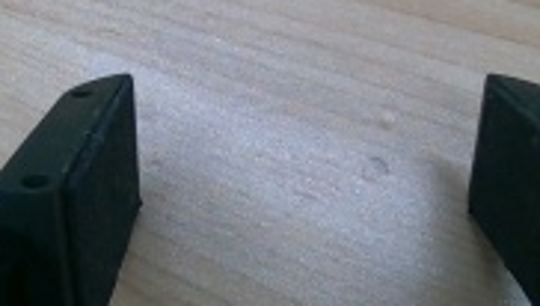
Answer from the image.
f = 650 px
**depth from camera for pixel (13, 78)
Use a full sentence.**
In this image, the depth of pixel (13, 78) is roughly 4.7 in.

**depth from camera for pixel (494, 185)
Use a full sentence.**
In this image, the depth of pixel (494, 185) is roughly 3.6 in.

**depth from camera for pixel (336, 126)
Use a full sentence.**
In this image, the depth of pixel (336, 126) is roughly 4.6 in.

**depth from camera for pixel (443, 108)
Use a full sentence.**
In this image, the depth of pixel (443, 108) is roughly 4.7 in.

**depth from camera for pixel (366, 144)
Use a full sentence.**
In this image, the depth of pixel (366, 144) is roughly 4.6 in.

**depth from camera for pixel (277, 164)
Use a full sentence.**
In this image, the depth of pixel (277, 164) is roughly 4.5 in.

